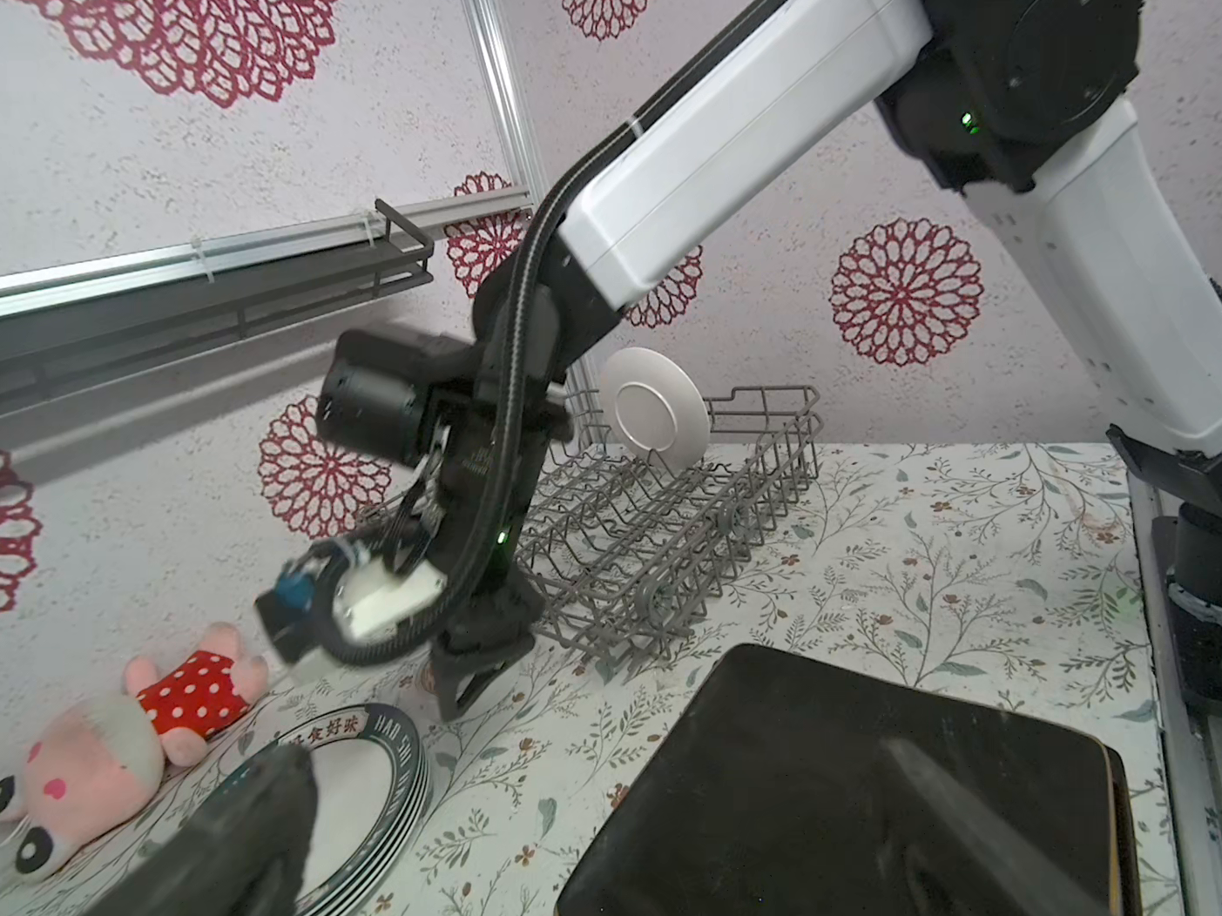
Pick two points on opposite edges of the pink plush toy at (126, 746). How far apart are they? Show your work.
Real size ≈ 9.3 cm
Endpoints: (91, 699), (157, 787)
Size in pixels = √((157 − 91)² + (787 − 699)²) = 110 px
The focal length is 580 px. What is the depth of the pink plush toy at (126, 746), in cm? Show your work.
Distance from the camera = focal length × real size ÷ size in pixels = 580 × 9.3 ÷ 110 = 49.0 cm
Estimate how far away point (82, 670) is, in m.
0.551
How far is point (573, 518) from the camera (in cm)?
77.2
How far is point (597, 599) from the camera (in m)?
0.608
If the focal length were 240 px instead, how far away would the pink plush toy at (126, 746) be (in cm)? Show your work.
Distance from the camera = focal length × real size ÷ size in pixels = 240 × 9.3 ÷ 110 = 20.3 cm
